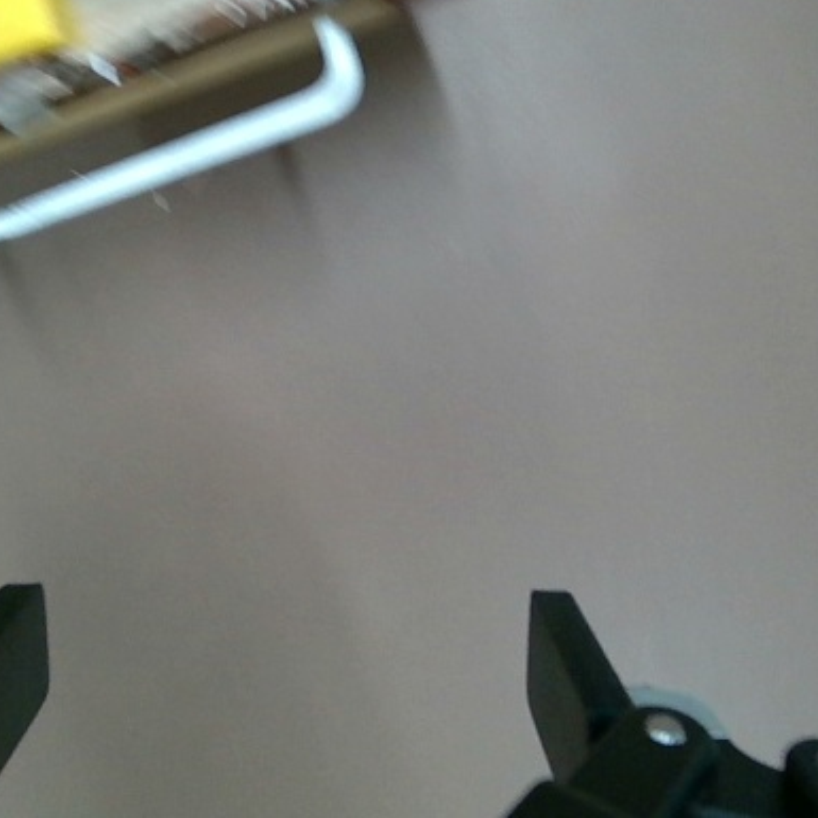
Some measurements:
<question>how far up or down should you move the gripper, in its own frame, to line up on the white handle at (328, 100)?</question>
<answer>Up 4.8 in.</answer>
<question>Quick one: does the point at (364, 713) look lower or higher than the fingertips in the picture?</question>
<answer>Lower.</answer>
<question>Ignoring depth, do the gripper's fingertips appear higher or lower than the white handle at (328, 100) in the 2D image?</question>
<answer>Lower.</answer>
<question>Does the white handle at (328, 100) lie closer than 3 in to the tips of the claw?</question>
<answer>No.</answer>
